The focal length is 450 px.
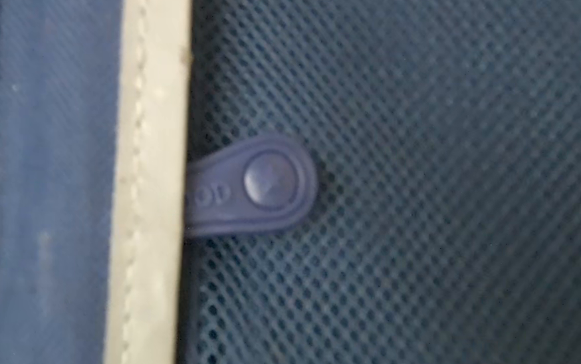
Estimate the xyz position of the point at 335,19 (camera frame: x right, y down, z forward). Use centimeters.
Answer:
(0.6, -2.4, 7.3)

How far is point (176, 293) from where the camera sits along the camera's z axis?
6.7 cm

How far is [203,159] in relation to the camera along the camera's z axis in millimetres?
65

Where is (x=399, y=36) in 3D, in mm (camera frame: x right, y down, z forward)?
(16, -21, 76)

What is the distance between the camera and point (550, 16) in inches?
3.27

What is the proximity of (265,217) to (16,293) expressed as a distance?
4.0cm

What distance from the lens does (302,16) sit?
72 millimetres

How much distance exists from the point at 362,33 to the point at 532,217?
0.039 metres

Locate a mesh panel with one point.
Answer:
[494,189]

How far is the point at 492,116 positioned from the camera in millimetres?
78

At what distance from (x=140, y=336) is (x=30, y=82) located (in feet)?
0.132

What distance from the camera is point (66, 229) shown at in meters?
0.062

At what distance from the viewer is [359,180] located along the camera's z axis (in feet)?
0.238

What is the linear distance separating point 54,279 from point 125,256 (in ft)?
0.039

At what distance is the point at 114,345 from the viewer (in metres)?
0.065
